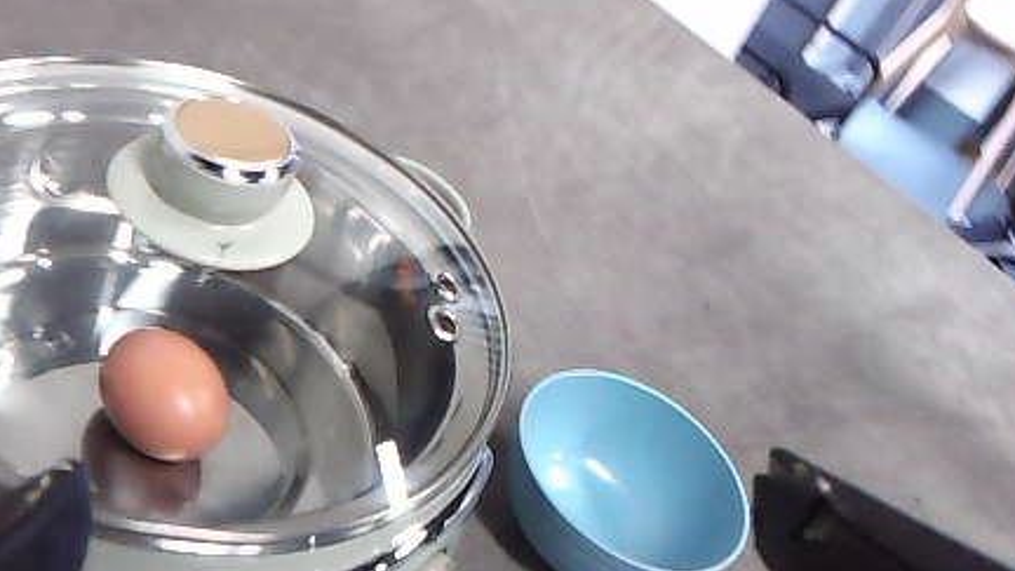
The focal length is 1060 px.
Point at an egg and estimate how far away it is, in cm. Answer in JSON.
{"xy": [165, 400], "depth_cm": 40.7}
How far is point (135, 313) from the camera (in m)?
0.466
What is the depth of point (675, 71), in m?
1.007
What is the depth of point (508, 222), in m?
0.721
